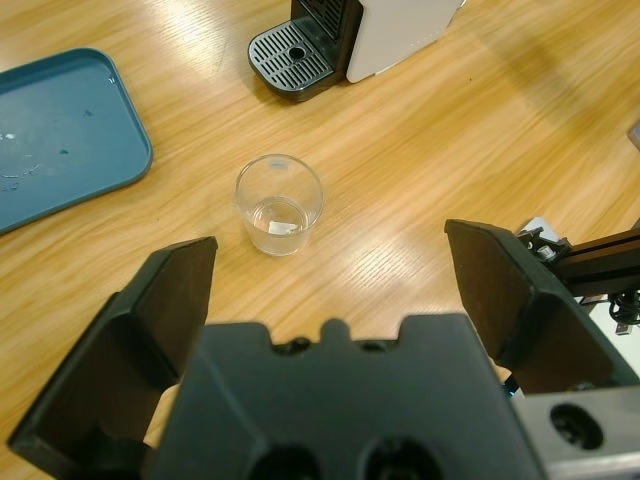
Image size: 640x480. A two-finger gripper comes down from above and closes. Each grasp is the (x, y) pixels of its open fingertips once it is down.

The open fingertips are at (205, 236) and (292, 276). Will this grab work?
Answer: No

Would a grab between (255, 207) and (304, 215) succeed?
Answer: No

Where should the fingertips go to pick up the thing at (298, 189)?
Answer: [[234, 215], [326, 206]]

